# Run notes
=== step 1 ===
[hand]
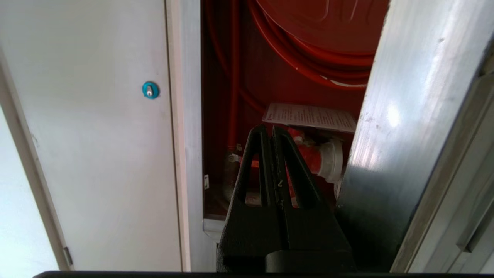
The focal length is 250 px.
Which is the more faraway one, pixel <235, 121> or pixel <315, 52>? Pixel <235, 121>
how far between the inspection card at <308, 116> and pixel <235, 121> About 17.6 centimetres
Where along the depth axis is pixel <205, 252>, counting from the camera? About 67.3 centimetres
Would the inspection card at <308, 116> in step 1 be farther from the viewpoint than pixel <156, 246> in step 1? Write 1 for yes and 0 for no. 0
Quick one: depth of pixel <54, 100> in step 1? About 77.7 centimetres
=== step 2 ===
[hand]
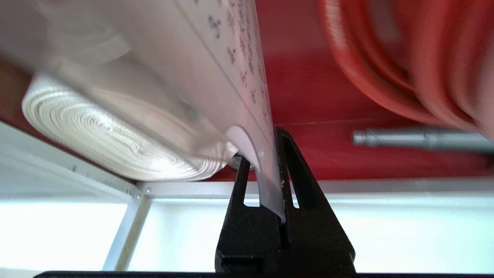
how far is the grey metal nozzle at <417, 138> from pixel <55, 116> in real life About 52.1 centimetres
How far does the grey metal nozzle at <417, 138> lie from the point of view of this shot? About 41.3 centimetres
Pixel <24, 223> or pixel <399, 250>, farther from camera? Pixel <24, 223>
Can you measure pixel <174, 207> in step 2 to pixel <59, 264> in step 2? About 29.6 centimetres
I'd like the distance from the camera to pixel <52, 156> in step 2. About 33.1 centimetres
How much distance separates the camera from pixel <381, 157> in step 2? About 48.9 centimetres
